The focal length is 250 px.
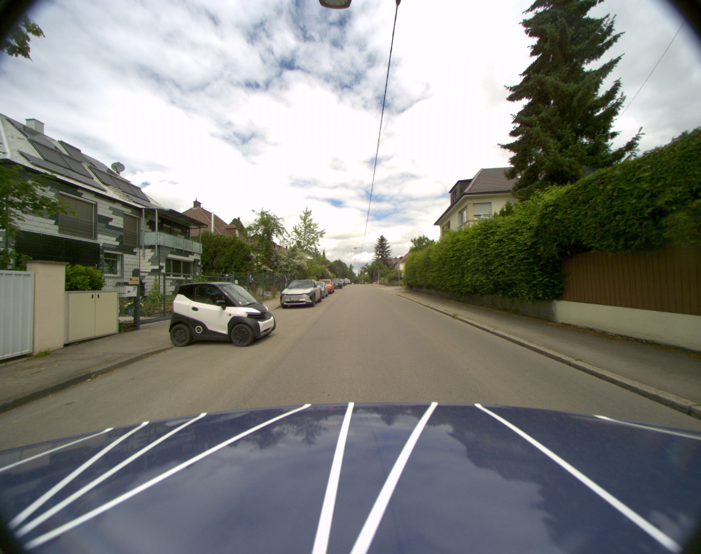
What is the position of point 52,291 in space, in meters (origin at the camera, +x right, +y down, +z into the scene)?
(-6.32, 0.25, 5.20)

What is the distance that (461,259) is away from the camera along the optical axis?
11218 millimetres

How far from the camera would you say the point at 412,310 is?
507 inches

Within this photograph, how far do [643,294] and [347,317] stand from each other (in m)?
8.46

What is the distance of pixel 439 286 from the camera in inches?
567

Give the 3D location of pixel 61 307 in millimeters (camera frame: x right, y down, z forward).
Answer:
(-6318, 611, 5361)

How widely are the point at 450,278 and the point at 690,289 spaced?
8.54 m

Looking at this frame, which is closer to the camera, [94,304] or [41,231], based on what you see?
[94,304]

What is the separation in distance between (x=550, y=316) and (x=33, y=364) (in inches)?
477

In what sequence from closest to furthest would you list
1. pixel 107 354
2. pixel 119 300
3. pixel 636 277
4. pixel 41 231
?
pixel 636 277, pixel 107 354, pixel 119 300, pixel 41 231

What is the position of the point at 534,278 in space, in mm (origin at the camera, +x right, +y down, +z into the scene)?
(5299, -45, 7150)

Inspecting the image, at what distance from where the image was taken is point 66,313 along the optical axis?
17.8 ft

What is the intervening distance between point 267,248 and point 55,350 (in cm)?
2014

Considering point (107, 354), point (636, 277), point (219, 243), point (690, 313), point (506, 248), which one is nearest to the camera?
point (690, 313)

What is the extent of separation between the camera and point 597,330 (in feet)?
18.5

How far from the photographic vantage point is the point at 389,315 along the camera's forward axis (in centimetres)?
1106

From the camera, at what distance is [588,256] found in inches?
235

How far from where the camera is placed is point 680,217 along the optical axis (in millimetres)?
3652

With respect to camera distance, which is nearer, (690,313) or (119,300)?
(690,313)

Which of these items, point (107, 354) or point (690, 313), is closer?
point (690, 313)

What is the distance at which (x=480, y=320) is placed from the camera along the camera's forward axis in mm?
8898

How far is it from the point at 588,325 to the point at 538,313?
1.58 meters

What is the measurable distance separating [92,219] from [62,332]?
13.6 m
